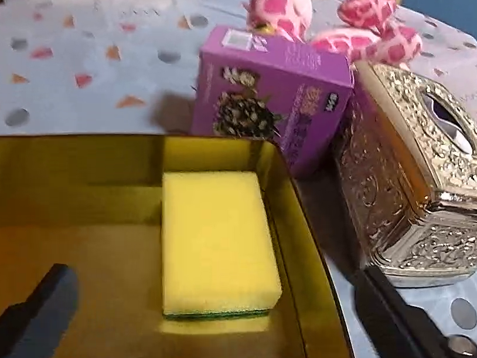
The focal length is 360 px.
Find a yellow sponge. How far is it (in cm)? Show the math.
Position in the image: (215, 237)
Opposite edges: (161, 246), (272, 245)
Apparent size = sqrt((272 - 161)**2 + (246 - 245)**2) = 111 px
Real size ~ 6.8 cm
Depth = focal length * real size / apparent size = 360 * 6.8 / 111 = 22.1 cm
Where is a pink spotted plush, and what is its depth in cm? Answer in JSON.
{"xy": [280, 5], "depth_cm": 33.6}
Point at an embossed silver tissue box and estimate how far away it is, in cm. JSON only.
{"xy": [423, 178], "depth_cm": 18.5}
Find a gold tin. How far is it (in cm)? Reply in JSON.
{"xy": [43, 143], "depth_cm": 24.5}
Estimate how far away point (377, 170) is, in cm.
22.8
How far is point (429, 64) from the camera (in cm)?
56.7
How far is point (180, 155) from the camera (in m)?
0.27
